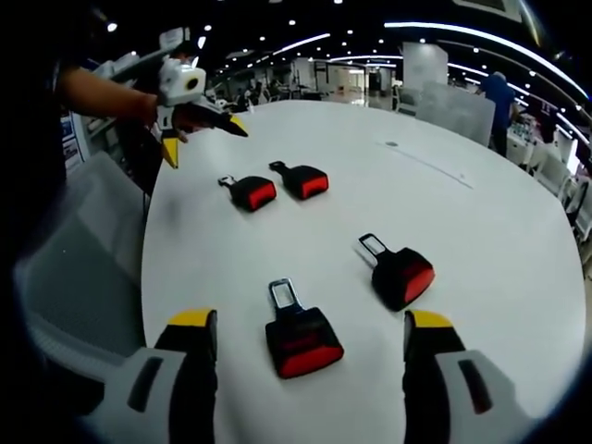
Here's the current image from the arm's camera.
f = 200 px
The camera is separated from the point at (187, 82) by 20.2 cm.
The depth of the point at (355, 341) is 13.5 cm.
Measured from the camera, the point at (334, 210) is 26.1 cm away.
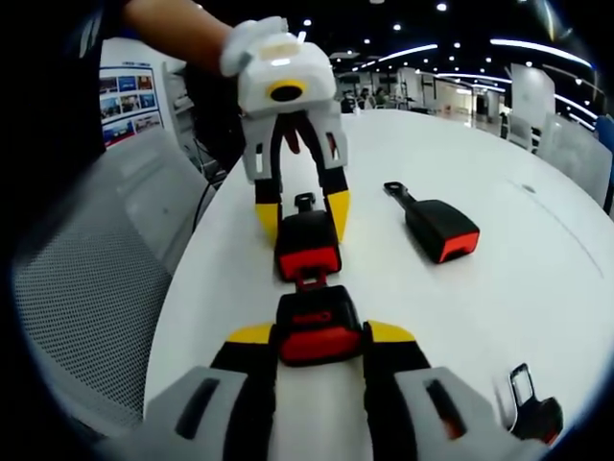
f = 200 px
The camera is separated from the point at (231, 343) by 7.8 cm.
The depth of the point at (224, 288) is 16.8 cm.
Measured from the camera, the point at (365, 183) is 28.7 cm away.
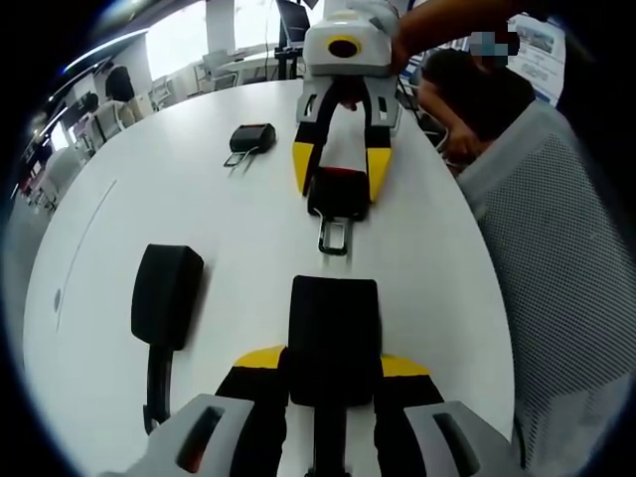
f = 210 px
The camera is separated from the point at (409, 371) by 8.2 cm.
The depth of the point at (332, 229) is 17.0 cm.
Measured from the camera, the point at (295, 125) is 26.8 cm away.
